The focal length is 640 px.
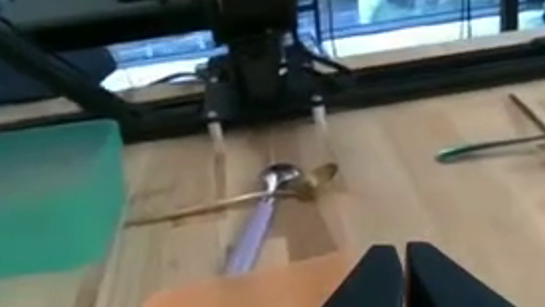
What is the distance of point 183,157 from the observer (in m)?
0.64

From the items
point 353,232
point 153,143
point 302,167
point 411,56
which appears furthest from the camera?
point 411,56

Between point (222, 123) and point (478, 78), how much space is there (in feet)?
0.91

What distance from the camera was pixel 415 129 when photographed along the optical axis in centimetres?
61.2

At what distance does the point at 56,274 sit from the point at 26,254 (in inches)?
0.99

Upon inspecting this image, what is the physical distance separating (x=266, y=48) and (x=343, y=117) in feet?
0.35

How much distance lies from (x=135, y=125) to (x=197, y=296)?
1.225 feet

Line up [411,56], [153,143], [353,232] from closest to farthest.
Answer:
[353,232], [153,143], [411,56]

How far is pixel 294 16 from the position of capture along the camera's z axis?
2.114 feet

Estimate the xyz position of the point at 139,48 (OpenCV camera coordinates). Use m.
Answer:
(-0.200, -0.161, 1.017)

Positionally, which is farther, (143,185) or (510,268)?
(143,185)

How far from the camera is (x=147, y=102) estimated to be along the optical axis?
0.75 meters

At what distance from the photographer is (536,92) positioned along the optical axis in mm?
645

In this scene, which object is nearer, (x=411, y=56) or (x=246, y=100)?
(x=246, y=100)

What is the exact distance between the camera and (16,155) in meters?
0.58

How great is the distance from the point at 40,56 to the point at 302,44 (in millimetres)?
268

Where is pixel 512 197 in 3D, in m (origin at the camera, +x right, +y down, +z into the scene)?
(0.184, 0.033, 0.476)

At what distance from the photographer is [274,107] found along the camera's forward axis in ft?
2.18

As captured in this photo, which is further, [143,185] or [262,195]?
[143,185]

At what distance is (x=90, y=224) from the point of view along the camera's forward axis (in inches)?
19.08

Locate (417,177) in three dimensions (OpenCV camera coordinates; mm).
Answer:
(121, 20, 527)

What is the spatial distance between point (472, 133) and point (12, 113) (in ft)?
1.79

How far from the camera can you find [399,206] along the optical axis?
19.31 inches
